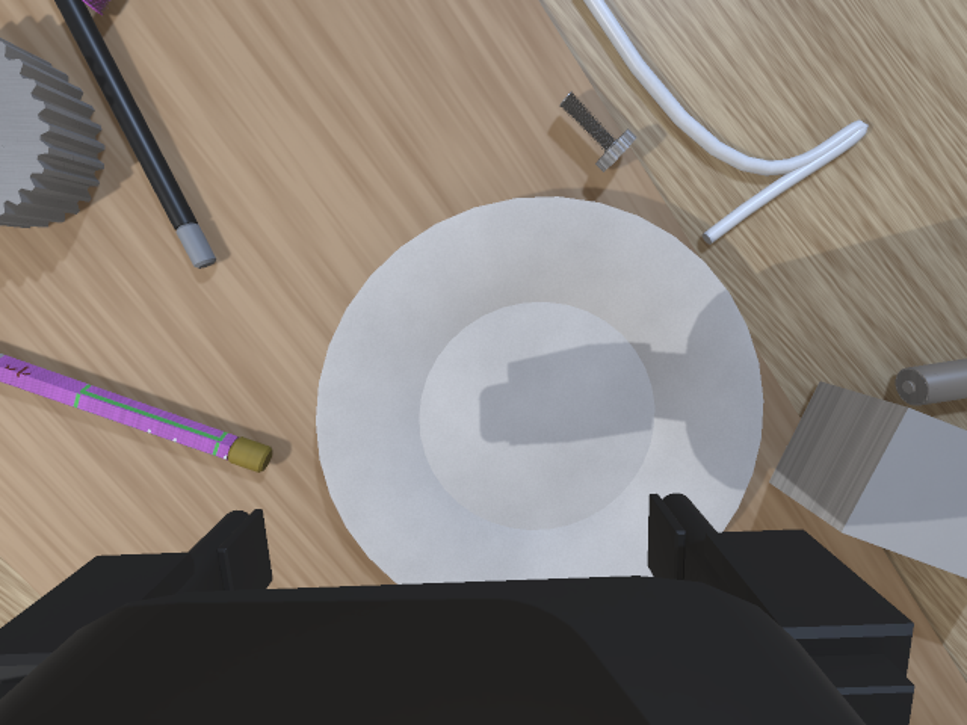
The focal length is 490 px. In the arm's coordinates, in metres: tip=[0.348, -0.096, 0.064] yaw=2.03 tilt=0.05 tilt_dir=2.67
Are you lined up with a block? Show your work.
Block: pixel (881, 475)
Going straight down, the gripper lands at: (461, 442)
Offset right in the picture ≈ 0.130 m
Offset up in the picture ≈ -0.006 m
Picture right, in the arm's axes = (cos(yaw), sin(yaw)) = (cos(2.03), sin(2.03)) = (-0.443, 0.896)
Picture up, in the arm's axes = (-sin(yaw), cos(yaw)) = (-0.896, -0.443)
Move = offset right · picture right + offset up · picture up = 0.130 · (-0.443, 0.896) + (-0.006) · (-0.896, -0.443) = (-0.052, 0.119) m
Target = tip + move = (0.348, -0.096) + (-0.052, 0.119) = (0.296, 0.023) m
Length of the move = √((-0.052)² + 0.119²) = 0.130 m
Lined up (within 0.02 m)? 0.130 ≥ 0.02, so no
